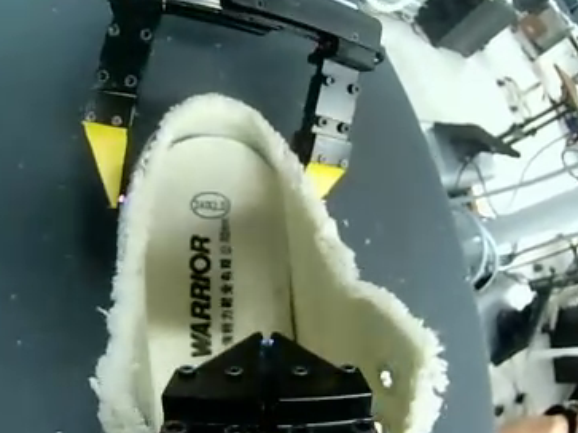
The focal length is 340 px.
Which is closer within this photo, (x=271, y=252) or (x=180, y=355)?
(x=180, y=355)

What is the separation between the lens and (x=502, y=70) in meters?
2.430

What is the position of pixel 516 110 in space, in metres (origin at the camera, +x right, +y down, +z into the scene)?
(1.896, -0.866, 2.221)

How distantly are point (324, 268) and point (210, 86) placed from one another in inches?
5.55

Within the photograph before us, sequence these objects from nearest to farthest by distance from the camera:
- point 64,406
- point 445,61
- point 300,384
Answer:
point 300,384, point 64,406, point 445,61

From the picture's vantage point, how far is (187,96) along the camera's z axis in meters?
0.187

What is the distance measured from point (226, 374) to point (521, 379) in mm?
1994

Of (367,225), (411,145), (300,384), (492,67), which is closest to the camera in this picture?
(300,384)

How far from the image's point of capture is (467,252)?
87.2 centimetres

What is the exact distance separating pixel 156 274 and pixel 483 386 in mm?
274

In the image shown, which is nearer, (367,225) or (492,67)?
(367,225)

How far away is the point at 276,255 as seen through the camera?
0.462 feet

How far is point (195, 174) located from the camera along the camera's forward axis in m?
0.139

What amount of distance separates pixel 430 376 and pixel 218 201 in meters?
0.104

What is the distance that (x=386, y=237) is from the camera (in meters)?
0.220

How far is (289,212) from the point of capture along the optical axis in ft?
0.460

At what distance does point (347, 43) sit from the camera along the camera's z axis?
14.1 cm

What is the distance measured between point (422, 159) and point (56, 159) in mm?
263

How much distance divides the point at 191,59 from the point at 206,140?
0.091 meters

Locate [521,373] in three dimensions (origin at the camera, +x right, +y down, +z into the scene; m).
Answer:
(1.280, 0.839, 1.360)

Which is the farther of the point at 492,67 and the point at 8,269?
the point at 492,67

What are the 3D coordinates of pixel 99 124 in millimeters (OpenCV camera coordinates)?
(-74, -36, 114)

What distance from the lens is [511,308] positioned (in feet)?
3.149
